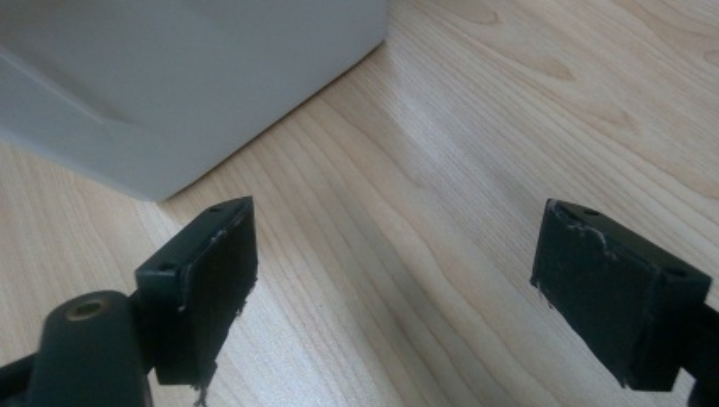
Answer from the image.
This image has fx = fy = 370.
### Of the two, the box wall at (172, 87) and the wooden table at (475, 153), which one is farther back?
the wooden table

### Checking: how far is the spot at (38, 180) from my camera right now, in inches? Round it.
about 8 in

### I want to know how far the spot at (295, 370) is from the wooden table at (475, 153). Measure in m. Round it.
about 0.13 m

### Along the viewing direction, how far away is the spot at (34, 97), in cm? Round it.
about 10 cm

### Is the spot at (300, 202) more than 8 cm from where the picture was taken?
yes

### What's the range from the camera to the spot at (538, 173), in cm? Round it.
about 17 cm

